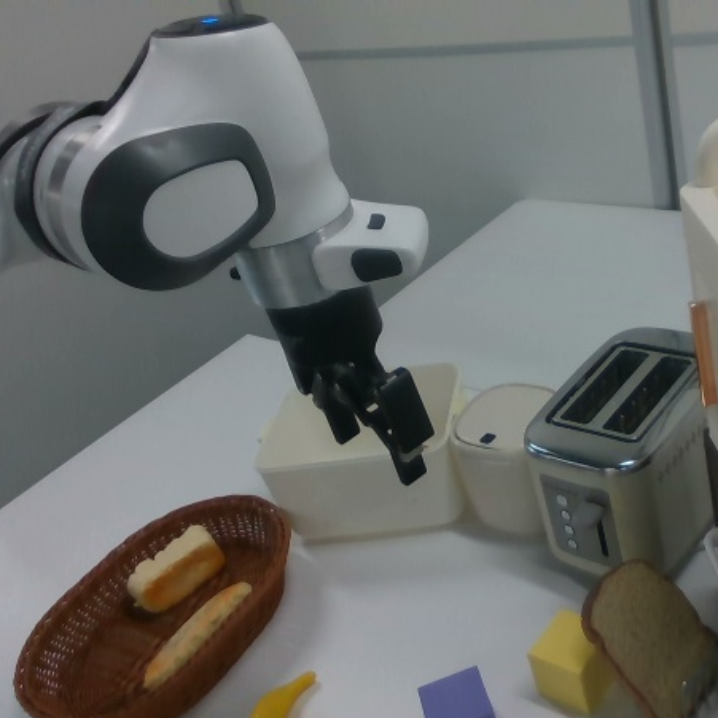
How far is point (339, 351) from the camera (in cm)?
67.2
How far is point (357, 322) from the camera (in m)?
0.671
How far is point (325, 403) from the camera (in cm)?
76.8
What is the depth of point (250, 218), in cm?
57.0
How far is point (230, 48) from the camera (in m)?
0.554
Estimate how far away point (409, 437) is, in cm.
69.3
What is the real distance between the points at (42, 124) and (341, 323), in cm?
22.1
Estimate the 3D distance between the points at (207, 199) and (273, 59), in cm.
9.6
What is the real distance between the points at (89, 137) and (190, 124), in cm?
5.7
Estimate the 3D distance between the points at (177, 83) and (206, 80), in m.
0.016
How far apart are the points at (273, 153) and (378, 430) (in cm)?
21.9
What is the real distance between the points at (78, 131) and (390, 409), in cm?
26.1
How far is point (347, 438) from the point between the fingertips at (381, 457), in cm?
4.3
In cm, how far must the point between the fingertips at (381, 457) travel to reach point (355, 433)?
4.4
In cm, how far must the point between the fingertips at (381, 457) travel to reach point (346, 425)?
4.6
